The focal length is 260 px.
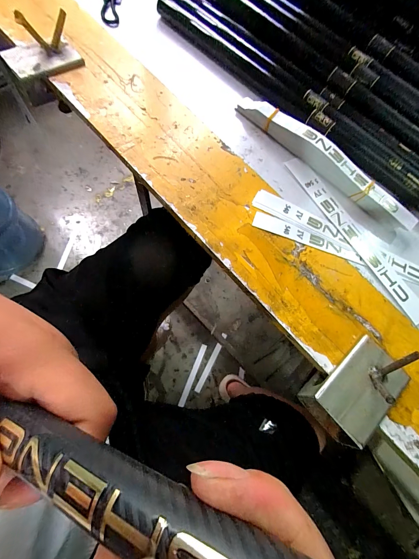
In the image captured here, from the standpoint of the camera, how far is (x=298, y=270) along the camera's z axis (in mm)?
272

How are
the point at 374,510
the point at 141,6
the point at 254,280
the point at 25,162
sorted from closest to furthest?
the point at 254,280 < the point at 141,6 < the point at 374,510 < the point at 25,162

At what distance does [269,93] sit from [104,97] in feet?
0.69

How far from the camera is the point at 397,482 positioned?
69.1 centimetres

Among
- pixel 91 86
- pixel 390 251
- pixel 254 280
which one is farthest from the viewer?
pixel 91 86

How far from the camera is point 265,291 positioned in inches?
10.21

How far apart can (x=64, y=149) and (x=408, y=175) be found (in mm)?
1341

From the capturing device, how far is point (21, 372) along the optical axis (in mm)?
99

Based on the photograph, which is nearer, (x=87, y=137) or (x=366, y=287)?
(x=366, y=287)

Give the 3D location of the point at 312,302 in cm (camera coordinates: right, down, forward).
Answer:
(10.6, 2.4, 26.2)

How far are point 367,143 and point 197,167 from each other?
21.1 cm

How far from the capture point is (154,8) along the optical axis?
0.38 metres

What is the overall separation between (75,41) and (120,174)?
82.3 cm

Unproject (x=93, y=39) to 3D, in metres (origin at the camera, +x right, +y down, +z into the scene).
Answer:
(-0.155, -0.322, 0.353)

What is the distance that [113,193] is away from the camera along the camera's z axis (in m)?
1.10

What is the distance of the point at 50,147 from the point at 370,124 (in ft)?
4.33

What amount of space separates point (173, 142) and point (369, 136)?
24.1 centimetres

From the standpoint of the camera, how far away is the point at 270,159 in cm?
31.9

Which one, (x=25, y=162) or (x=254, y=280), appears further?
(x=25, y=162)

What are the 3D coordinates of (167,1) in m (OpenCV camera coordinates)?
(-0.059, -0.390, 0.370)

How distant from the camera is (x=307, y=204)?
30.1 cm

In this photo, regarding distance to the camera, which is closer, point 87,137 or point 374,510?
point 374,510

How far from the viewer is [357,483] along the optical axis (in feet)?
2.41
